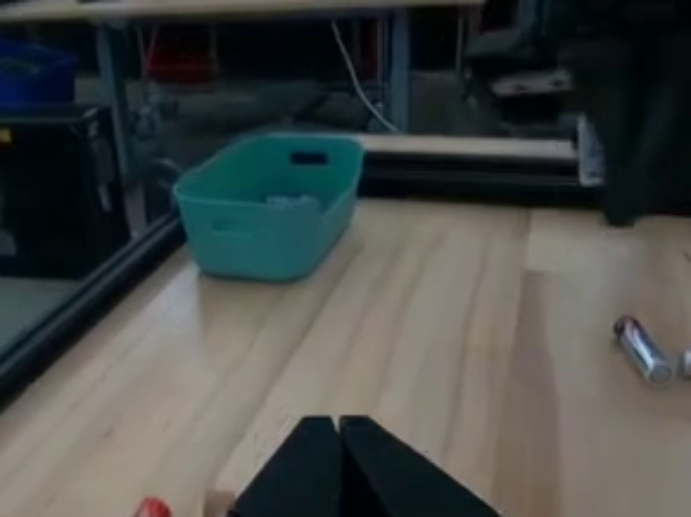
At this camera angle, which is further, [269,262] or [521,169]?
[521,169]

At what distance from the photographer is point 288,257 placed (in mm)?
504

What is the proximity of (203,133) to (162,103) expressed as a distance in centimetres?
24.3

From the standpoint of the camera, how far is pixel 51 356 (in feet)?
1.393

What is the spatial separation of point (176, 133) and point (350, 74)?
41.55 inches

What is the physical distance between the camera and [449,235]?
581mm

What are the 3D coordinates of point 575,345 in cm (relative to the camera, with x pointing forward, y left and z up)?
(43.8, -12.6, -4.9)

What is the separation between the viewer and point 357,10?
2656mm

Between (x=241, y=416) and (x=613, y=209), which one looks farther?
(x=241, y=416)

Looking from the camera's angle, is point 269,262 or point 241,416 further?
point 269,262

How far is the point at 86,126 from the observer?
2328mm

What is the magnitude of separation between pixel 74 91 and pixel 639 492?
140.24 inches

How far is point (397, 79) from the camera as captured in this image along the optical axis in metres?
2.968

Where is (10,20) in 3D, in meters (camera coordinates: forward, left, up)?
(2.945, 1.309, 0.935)

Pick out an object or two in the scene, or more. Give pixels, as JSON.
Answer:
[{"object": "teal bin", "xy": [267, 205]}]

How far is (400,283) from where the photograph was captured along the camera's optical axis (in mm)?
513

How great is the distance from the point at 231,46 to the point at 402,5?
1.003 meters

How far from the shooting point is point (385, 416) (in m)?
0.379
